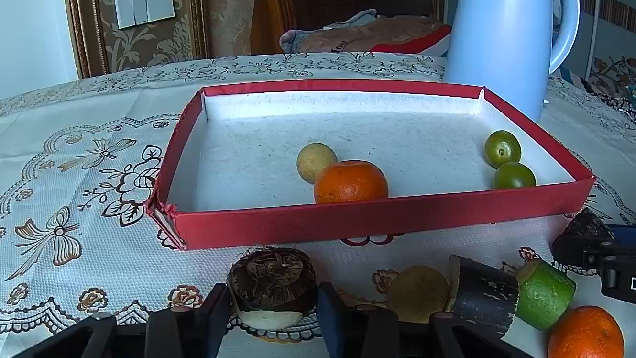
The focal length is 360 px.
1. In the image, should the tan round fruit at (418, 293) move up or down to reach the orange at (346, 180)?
up
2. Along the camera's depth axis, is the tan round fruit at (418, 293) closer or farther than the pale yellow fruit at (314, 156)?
closer
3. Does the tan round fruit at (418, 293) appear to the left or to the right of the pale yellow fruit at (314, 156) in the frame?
right
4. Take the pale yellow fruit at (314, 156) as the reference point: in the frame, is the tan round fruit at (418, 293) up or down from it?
down
